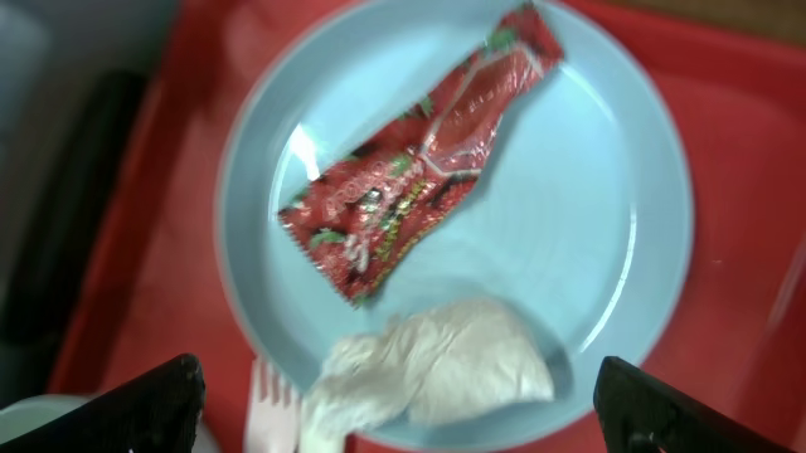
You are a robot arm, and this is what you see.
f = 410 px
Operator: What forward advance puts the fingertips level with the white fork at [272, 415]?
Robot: about 2.4 inches
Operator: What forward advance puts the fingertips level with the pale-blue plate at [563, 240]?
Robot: about 3.1 inches
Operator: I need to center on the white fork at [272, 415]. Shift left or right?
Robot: left
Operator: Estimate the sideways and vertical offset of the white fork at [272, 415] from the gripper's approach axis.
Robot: left 2.3 inches, then down 3.3 inches
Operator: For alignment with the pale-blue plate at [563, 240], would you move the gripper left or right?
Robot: right
